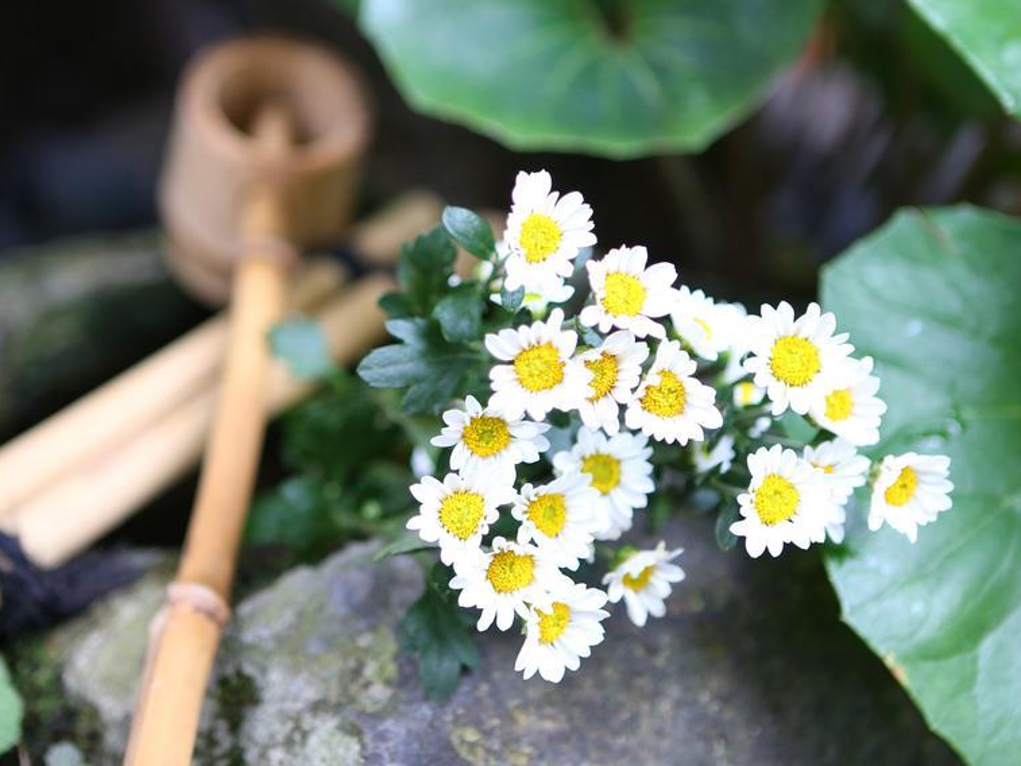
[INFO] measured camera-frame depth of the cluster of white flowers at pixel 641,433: 60 cm
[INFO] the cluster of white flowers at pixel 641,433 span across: 14 cm
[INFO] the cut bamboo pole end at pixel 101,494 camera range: 71 cm
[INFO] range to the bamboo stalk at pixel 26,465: 71 cm
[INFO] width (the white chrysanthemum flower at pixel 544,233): 3 cm
